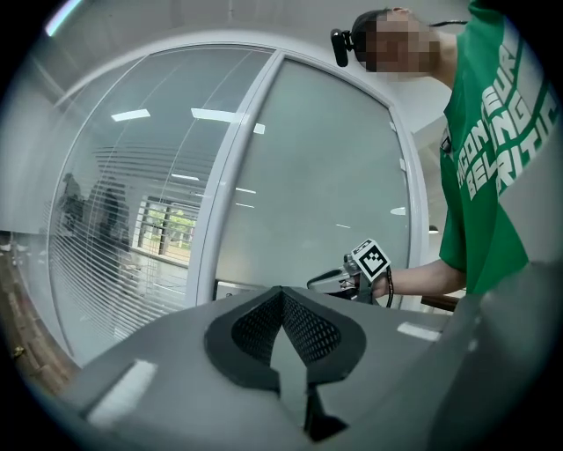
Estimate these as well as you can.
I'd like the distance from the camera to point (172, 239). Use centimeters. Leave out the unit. 31.2
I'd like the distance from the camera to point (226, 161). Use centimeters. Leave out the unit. 34.8
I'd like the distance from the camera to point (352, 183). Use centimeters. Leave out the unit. 47.3
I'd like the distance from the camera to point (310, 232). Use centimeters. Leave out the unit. 42.3
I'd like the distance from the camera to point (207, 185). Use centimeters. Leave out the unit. 33.5
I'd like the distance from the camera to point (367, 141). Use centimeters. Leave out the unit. 52.1
